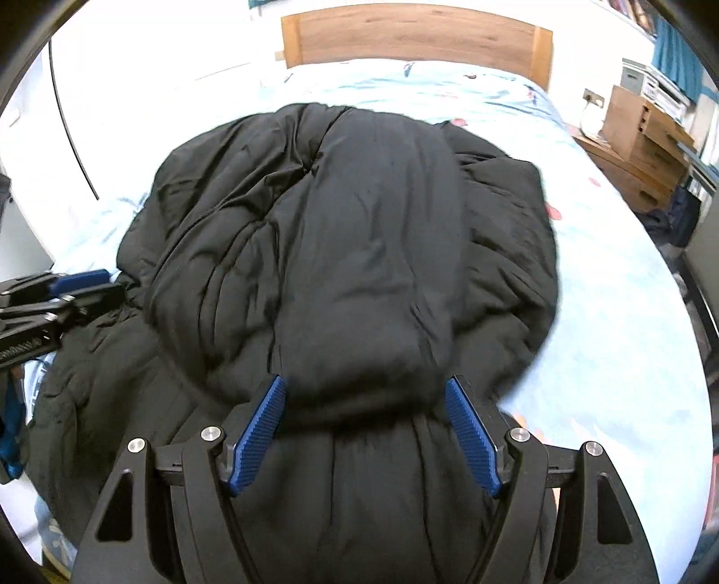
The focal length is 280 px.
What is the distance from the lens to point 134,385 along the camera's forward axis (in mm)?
163

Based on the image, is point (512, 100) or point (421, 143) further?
point (512, 100)

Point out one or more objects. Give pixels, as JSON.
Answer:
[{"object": "pale blue bed", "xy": [619, 314]}]

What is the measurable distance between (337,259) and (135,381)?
19.9 centimetres

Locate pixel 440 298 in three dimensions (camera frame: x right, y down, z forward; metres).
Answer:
(0.040, -0.004, 0.142)

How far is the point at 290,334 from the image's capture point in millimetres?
132

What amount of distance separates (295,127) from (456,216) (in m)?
0.137

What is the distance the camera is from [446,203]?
6.34 inches

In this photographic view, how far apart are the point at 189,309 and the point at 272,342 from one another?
55mm

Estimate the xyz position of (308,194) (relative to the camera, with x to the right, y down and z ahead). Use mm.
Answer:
(-34, -67, 155)

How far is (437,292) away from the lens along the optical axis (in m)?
0.143

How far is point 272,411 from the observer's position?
0.093m

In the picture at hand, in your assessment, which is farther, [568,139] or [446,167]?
[568,139]

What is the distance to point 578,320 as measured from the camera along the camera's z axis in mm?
234

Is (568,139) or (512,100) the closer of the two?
(568,139)

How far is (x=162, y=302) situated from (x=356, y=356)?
0.416 feet

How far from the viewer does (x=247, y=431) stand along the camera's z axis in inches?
2.91

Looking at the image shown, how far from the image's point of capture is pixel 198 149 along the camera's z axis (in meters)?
0.182
